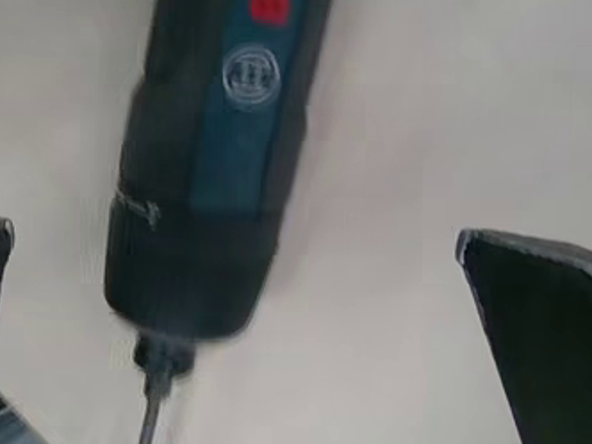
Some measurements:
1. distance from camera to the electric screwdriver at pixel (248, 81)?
Approximately 5.2 inches.
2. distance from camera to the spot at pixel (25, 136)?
Approximately 6.5 inches.
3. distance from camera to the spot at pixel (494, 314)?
Approximately 4.0 inches.
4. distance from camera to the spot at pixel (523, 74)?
Approximately 6.6 inches.
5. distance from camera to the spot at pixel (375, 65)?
Approximately 6.5 inches.
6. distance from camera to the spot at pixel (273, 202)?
Approximately 5.8 inches.
